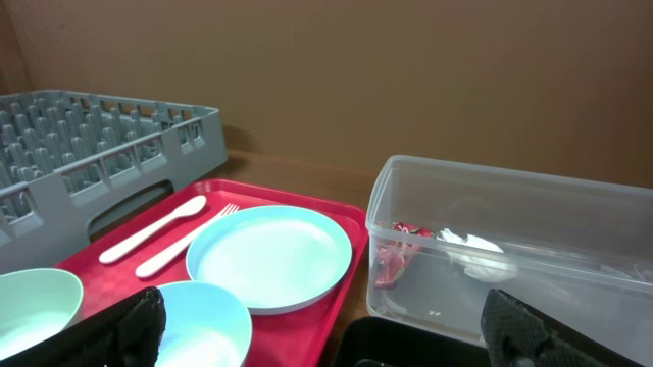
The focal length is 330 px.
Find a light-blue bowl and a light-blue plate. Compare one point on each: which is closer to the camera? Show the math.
Light-blue bowl: at (207, 334), depth ≈ 28.3 cm
Light-blue plate: at (270, 253), depth ≈ 39.6 cm
Depths: 28.3 < 39.6
Closer to the camera: light-blue bowl
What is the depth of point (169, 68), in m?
0.688
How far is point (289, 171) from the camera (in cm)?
61.8
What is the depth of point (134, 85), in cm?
73.6
